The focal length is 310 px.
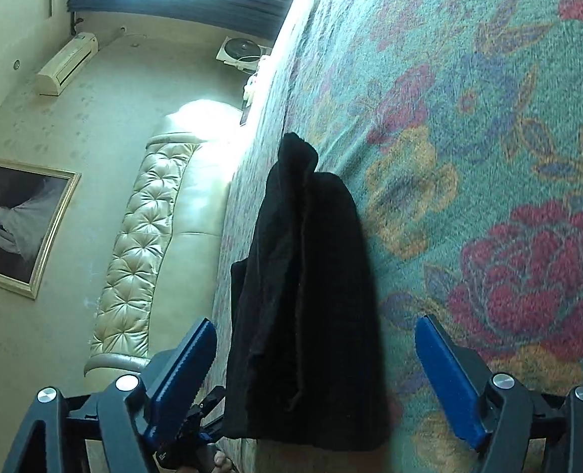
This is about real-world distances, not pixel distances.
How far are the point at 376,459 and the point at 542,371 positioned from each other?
0.12m

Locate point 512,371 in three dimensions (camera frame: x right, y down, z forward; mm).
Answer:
(77, 48, 82)

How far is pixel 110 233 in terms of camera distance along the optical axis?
154.1 centimetres

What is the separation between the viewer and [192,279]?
4.133 feet

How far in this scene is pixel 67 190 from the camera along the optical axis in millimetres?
1558

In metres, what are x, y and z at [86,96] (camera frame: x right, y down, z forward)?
(-1.695, -1.129, 1.926)

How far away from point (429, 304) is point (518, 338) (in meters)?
0.05

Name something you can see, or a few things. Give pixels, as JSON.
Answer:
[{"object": "pants", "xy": [310, 315]}]

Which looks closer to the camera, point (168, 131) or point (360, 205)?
point (360, 205)

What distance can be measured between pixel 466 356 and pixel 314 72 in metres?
0.49

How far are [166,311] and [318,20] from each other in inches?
45.34

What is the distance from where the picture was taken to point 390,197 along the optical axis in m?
0.19

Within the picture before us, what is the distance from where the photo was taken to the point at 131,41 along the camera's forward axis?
2.38 m

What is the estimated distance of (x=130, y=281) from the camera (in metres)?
1.25

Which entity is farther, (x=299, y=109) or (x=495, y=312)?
(x=299, y=109)

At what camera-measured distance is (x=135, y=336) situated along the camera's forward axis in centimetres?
112.6

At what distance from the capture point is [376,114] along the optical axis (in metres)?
0.22

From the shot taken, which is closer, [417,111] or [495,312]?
[495,312]
